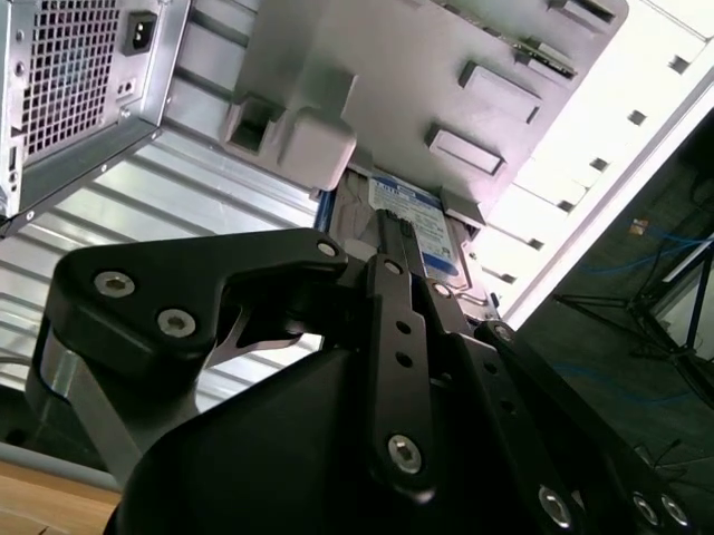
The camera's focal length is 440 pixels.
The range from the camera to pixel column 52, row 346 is 75 mm.
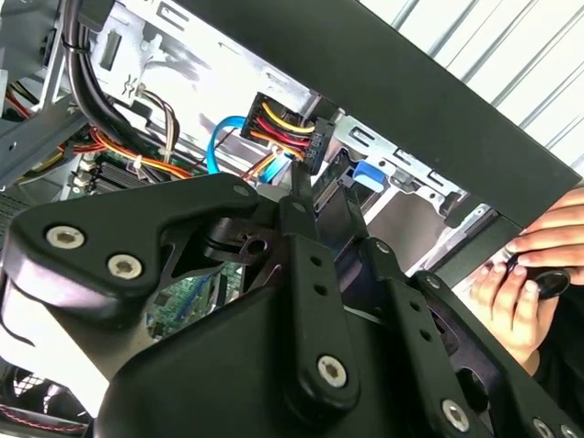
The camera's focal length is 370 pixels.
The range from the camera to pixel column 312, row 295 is 81 mm.
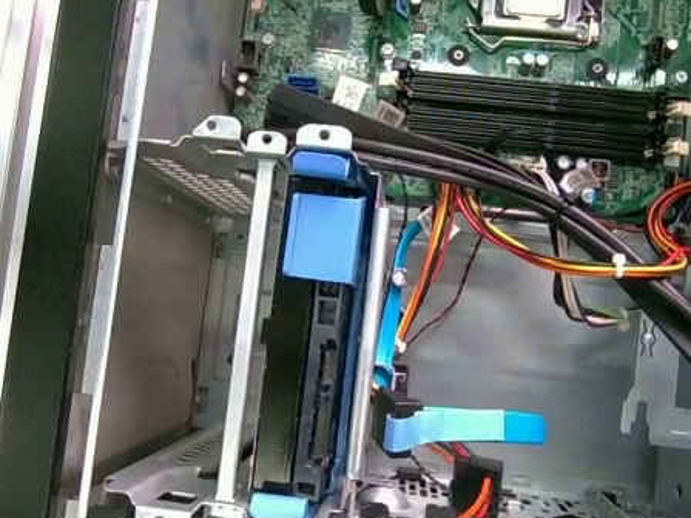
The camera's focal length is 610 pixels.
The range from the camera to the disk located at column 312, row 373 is 190 mm.
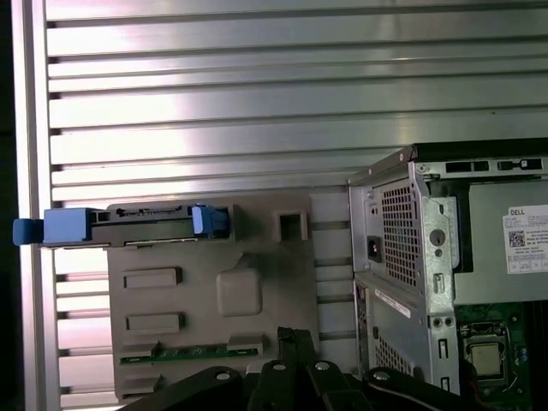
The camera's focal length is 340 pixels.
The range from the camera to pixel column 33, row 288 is 360 mm.
